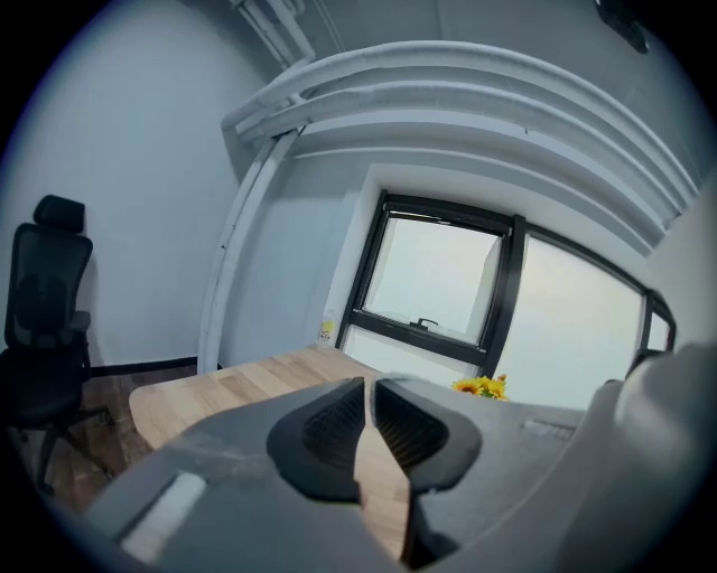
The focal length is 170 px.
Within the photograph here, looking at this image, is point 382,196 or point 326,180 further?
point 382,196

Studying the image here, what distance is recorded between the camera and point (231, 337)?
1.100 metres

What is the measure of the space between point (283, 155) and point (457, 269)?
4.523ft

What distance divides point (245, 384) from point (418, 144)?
1.336 m

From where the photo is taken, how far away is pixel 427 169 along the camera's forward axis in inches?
29.66

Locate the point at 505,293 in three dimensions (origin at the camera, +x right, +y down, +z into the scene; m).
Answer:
(0.793, 0.019, 0.769)

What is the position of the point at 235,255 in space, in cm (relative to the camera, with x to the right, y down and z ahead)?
(-78.1, -21.4, 88.8)

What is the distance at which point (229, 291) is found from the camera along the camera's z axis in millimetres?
900

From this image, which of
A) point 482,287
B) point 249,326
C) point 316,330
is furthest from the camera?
point 249,326

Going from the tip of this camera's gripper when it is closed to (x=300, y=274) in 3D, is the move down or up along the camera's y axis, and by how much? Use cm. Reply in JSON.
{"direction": "up", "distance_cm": 14.2}

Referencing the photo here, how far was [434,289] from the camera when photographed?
39.62 inches

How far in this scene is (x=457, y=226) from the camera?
939mm

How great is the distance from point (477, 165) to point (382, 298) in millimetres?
962

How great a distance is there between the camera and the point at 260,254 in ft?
3.489

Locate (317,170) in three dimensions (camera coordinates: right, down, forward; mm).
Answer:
(-304, -817, 987)

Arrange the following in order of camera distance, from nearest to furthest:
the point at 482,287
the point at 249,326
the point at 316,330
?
the point at 316,330, the point at 482,287, the point at 249,326

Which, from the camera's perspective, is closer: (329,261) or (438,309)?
(329,261)

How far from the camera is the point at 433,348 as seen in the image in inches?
36.31

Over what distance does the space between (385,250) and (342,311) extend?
0.505 metres

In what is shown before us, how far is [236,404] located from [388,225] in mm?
1187

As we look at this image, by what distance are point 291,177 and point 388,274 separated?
1017 millimetres

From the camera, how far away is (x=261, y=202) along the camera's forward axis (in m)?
1.144

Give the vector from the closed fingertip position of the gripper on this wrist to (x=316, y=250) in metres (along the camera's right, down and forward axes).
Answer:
(-0.262, -0.277, 0.793)

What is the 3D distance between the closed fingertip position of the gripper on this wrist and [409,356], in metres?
0.999

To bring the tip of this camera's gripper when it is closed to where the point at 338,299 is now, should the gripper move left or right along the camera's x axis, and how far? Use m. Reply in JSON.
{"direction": "left", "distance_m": 0.140}

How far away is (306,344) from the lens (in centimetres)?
82.4

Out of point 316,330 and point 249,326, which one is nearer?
point 316,330
